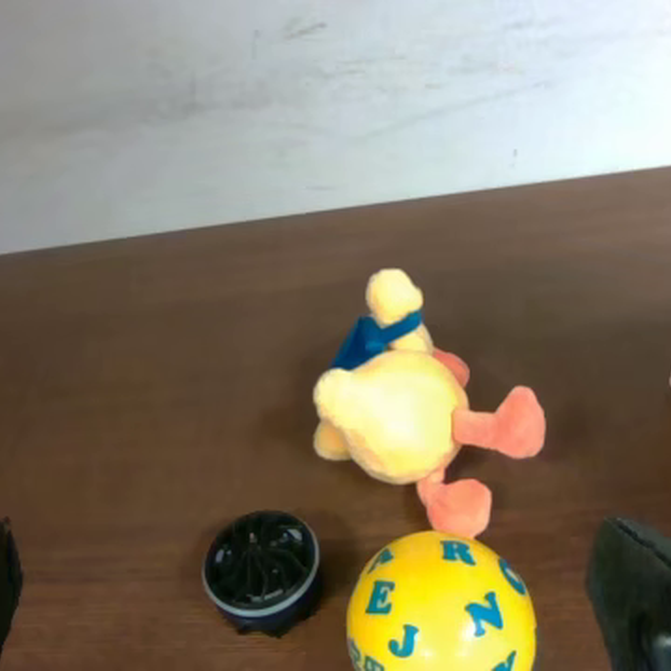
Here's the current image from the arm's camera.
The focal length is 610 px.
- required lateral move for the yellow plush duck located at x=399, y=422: right
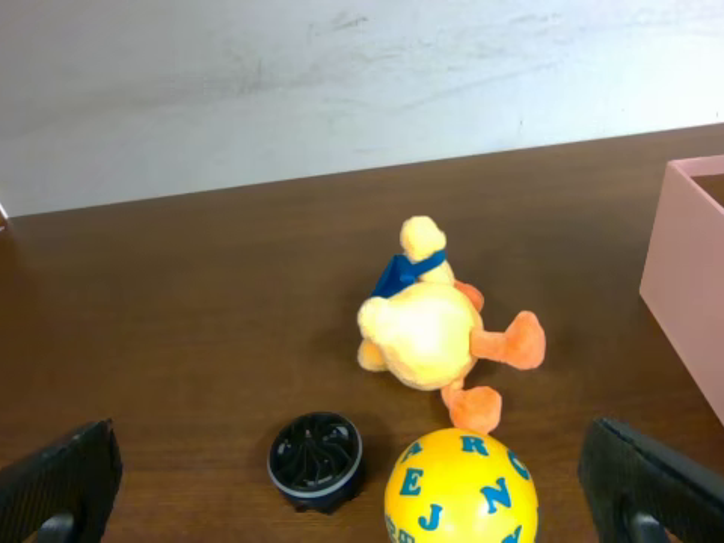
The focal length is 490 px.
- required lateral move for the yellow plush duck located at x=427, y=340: right
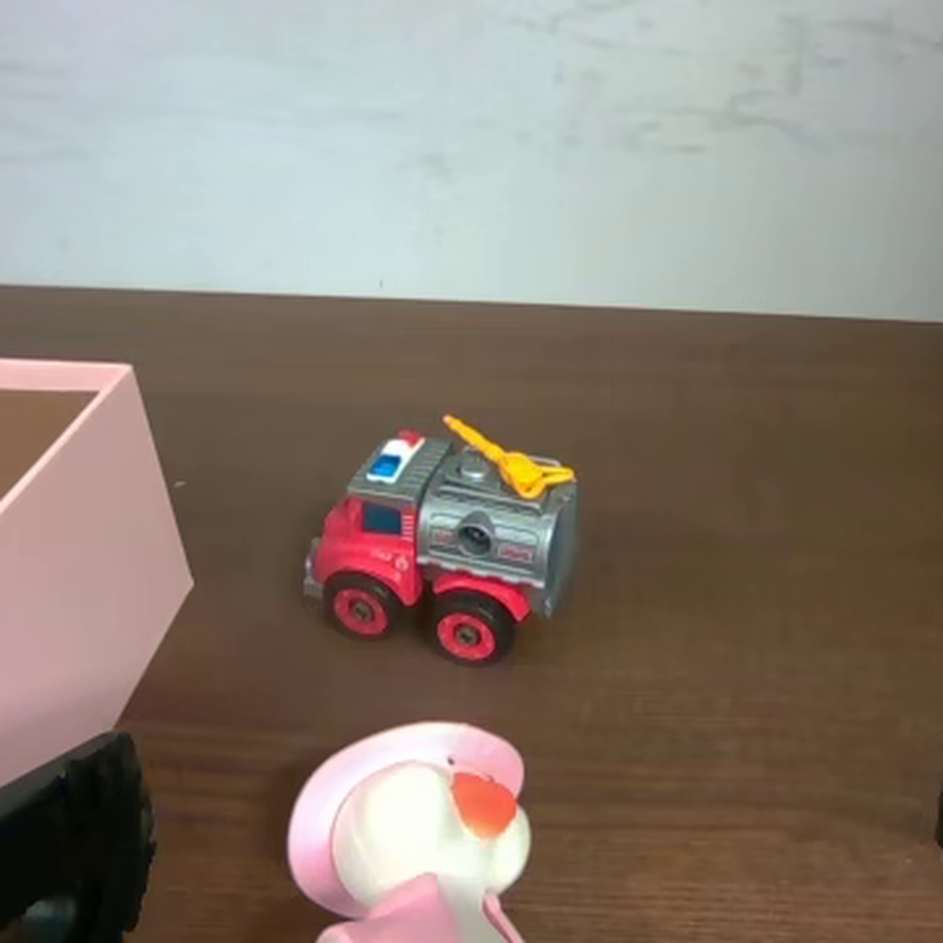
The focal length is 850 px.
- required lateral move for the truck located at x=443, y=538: left
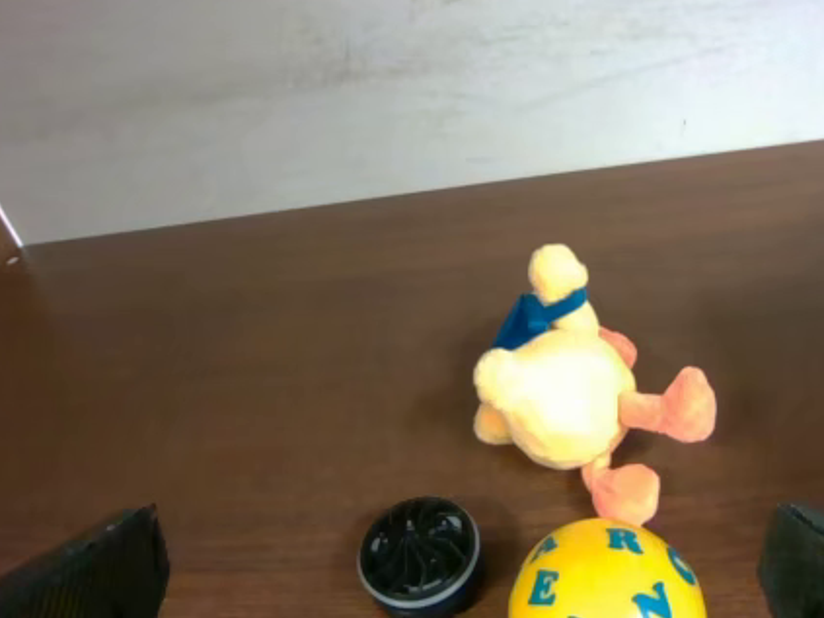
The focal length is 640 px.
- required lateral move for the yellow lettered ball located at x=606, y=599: right
